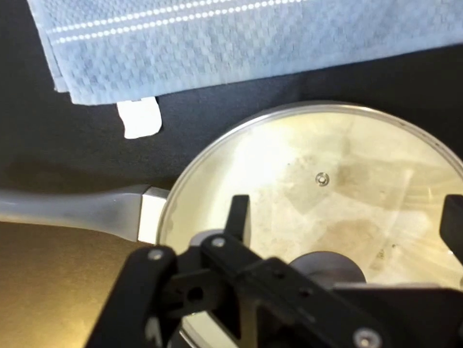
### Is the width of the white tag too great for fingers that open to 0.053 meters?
Nope.

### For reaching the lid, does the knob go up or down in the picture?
Up.

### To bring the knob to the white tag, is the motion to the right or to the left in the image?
Left.

